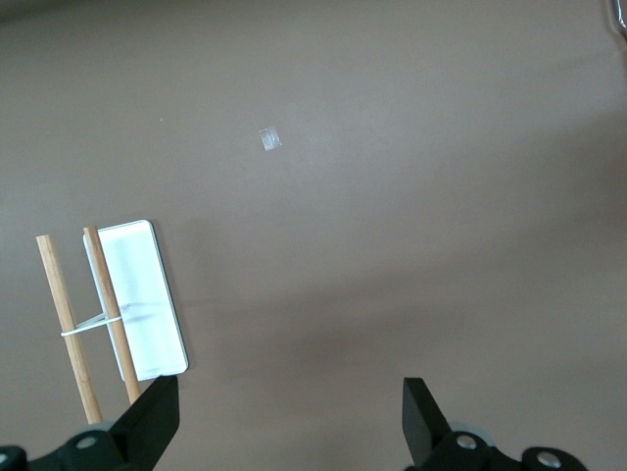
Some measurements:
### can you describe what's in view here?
a plain brownish-grey surface fills most of the photo, with a small pale patch near the upper middle. on the left there's a white rectangular object with rounded corners and two light wooden rods joined by a thin white piece. two black gripper fingers poke in from the bottom edge.

### For this photo, is the point at (158, 447) or the small white tray at pixel (143, 299) closer to the camera?
point at (158, 447)

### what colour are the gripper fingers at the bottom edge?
black

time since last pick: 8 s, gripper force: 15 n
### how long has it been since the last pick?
8 seconds

